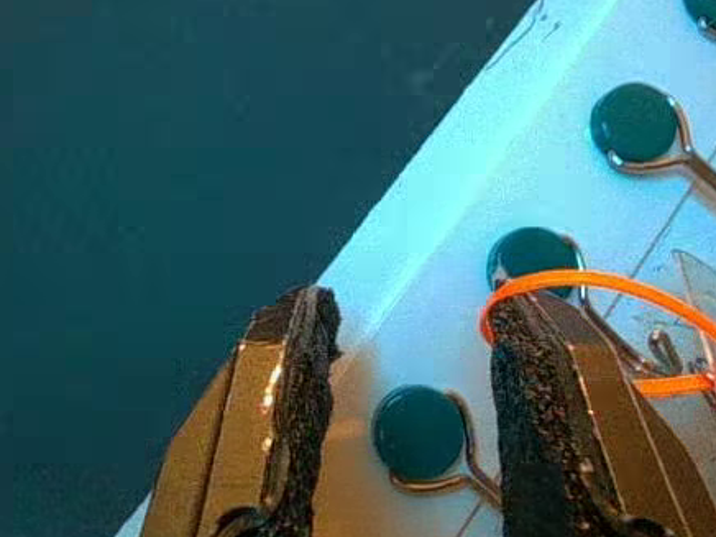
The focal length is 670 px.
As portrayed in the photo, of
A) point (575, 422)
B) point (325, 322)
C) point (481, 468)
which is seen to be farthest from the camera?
point (481, 468)

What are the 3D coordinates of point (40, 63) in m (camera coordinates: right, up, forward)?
(-0.074, 0.048, 0.151)

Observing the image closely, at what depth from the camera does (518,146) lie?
0.153m

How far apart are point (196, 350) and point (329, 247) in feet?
0.120

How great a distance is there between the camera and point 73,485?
0.459 feet

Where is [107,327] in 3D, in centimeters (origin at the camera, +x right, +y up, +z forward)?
(-5.5, -1.3, 14.4)

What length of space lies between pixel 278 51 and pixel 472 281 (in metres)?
0.070

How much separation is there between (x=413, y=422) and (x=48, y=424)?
0.252 ft

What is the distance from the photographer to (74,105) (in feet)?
0.492

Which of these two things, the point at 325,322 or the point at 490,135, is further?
the point at 490,135

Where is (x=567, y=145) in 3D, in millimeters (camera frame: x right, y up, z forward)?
(48, 28, 153)

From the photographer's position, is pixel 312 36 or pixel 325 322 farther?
pixel 312 36

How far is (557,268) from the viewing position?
14.4 cm

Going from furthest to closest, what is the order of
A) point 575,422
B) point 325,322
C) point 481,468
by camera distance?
1. point 481,468
2. point 325,322
3. point 575,422

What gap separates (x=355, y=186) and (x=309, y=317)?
6.1cm

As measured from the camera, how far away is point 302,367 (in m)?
0.088

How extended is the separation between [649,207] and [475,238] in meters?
0.040

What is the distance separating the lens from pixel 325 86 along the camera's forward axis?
154 mm

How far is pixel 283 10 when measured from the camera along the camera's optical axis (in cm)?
15.6

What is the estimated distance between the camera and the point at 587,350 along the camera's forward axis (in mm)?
83

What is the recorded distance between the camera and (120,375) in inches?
5.64

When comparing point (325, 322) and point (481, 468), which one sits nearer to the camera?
point (325, 322)
